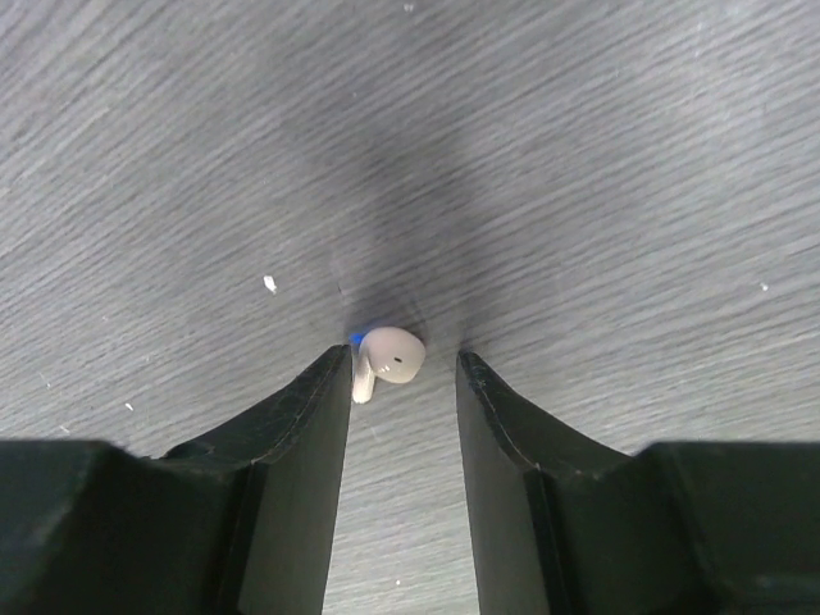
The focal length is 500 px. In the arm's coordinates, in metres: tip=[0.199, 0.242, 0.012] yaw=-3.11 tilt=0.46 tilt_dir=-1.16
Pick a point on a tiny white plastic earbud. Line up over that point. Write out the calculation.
Tiny white plastic earbud: at (391, 352)
Where the gripper would land: (402, 367)
Gap right in the image: about -0.003 m
Gap up in the image: about 0.005 m
Image right, in the arm's axes = (cos(yaw), sin(yaw)) = (cos(-3.11), sin(-3.11)) = (-1.000, -0.032)
Image up, in the arm's axes = (-sin(yaw), cos(yaw)) = (0.032, -1.000)
Move = gap right * image right + gap up * image up = -0.003 * (-1.000, -0.032) + 0.005 * (0.032, -1.000) = (0.003, -0.005) m
Target = tip + move = (0.199, 0.242) + (0.003, -0.005) = (0.202, 0.237) m
Length of the move = sqrt(0.003^2 + (-0.005)^2) = 0.006 m
Lined up already (within 0.02 m)? 0.006 < 0.02, so yes
